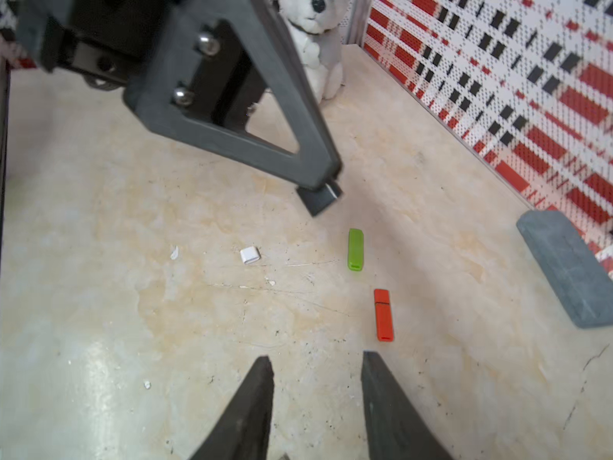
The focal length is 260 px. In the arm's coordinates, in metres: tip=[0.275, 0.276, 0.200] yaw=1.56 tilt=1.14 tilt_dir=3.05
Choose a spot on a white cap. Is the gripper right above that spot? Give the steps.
White cap: at (249, 255)
Spot straight below the gripper: (277, 417)
Error right in the image ≈ -0.051 m
Error up in the image ≈ 0.149 m
Image right, in the arm's axes = (cos(yaw), sin(yaw)) = (cos(1.56), sin(1.56)) = (0.011, 1.000)
Image up, in the arm's axes = (-sin(yaw), cos(yaw)) = (-1.000, 0.011)
Move = error right * image right + error up * image up = -0.051 * (0.011, 1.000) + 0.149 * (-1.000, 0.011) = (-0.150, -0.049) m
Target = tip + move = (0.275, 0.276) + (-0.150, -0.049) = (0.125, 0.227) m
Distance to move = sqrt((-0.150)^2 + (-0.049)^2) = 0.158 m
Lined up (within 0.02 m)? 0.158 >= 0.02, so no
